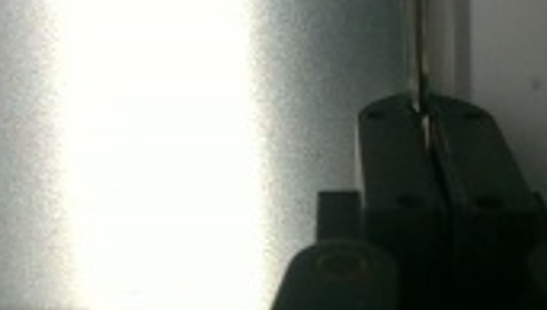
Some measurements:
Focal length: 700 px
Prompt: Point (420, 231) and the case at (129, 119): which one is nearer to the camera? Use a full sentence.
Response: The nearer to the camera, of point (420, 231) and the case at (129, 119), is point (420, 231).

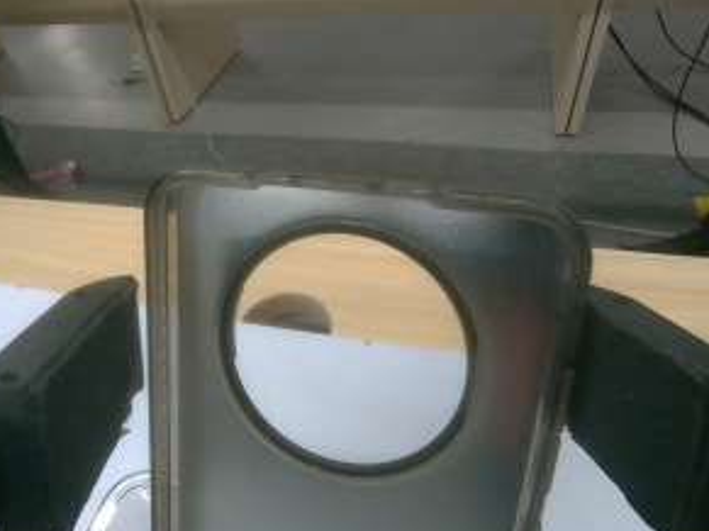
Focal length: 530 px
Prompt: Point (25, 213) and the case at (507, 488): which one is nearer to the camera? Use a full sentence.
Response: The nearer to the camera, of point (25, 213) and the case at (507, 488), is the case at (507, 488).

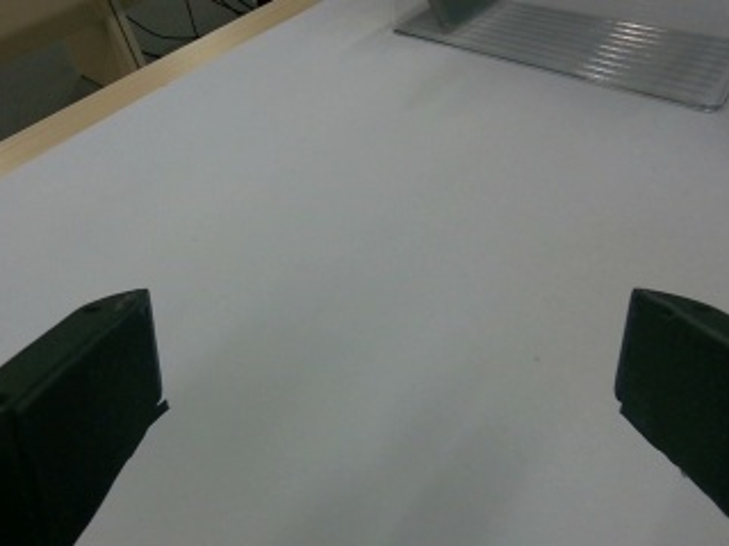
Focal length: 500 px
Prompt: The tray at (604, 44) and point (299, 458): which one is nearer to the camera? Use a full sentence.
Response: The nearer to the camera, of the tray at (604, 44) and point (299, 458), is point (299, 458).

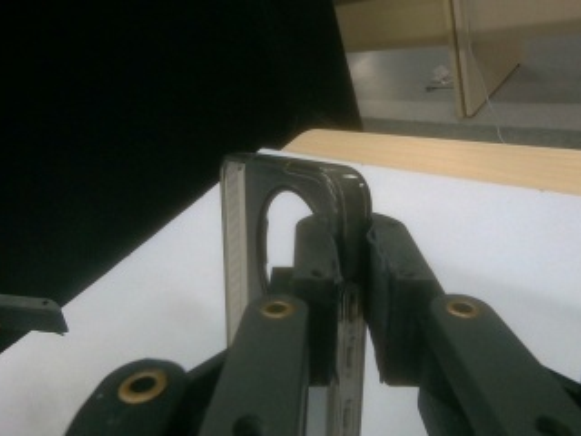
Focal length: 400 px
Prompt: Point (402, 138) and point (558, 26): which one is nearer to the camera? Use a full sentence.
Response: The nearer to the camera, of point (402, 138) and point (558, 26), is point (402, 138).

